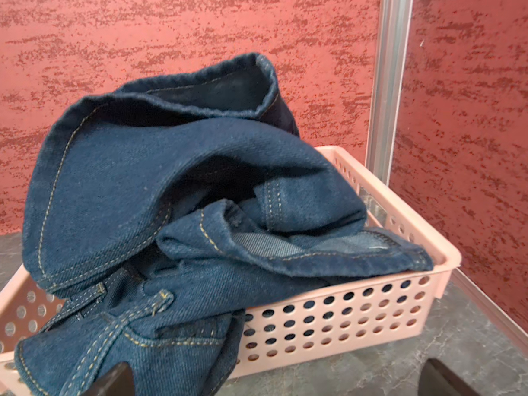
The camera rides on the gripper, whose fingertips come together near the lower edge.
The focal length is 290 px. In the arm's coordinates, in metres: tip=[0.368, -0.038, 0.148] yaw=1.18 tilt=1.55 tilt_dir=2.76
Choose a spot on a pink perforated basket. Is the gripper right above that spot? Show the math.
Pink perforated basket: at (330, 321)
Where the gripper would land: below the image
Gap right in the image ≈ 0.038 m
Gap up in the image ≈ 0.096 m
Image right, in the arm's axes = (cos(yaw), sin(yaw)) = (cos(1.18), sin(1.18)) = (0.381, 0.925)
Image up, in the arm's axes = (-sin(yaw), cos(yaw)) = (-0.925, 0.381)
Move = gap right · image right + gap up · image up = 0.038 · (0.381, 0.925) + 0.096 · (-0.925, 0.381) = (-0.074, 0.072) m
Target = tip + move = (0.368, -0.038) + (-0.074, 0.072) = (0.294, 0.034) m
Length of the move = √((-0.074)² + 0.072²) = 0.103 m
Lined up (within 0.02 m)? 0.103 ≥ 0.02, so no
